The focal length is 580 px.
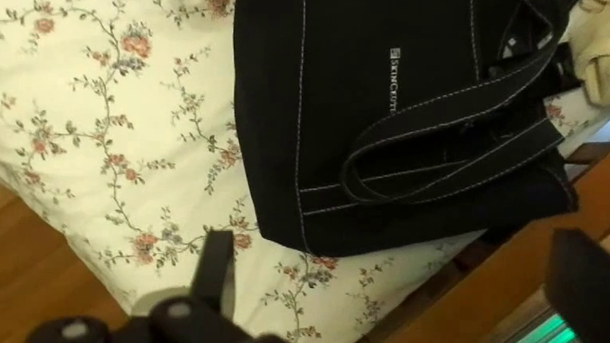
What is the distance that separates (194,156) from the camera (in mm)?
711

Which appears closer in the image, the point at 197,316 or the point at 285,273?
the point at 197,316

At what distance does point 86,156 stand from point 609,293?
67.1cm

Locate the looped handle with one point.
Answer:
(456, 104)

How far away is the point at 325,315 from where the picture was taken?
2.379 feet

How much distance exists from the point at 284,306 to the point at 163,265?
6.19 inches

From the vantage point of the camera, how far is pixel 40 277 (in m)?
1.525

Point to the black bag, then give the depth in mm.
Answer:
(344, 93), 562 mm

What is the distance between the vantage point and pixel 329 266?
71.6 centimetres

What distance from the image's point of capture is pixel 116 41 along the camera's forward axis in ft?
2.318

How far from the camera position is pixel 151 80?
706mm

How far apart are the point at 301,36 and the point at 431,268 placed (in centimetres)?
35.6

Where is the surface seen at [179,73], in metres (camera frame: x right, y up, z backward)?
(-0.152, 0.119, -0.706)

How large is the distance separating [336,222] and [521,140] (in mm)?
222

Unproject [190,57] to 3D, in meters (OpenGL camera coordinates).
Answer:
(-0.140, 0.139, -0.707)

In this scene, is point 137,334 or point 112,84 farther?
point 112,84

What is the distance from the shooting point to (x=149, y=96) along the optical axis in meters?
0.705

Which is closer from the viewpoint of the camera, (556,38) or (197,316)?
(197,316)

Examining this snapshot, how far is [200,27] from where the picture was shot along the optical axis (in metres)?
0.707
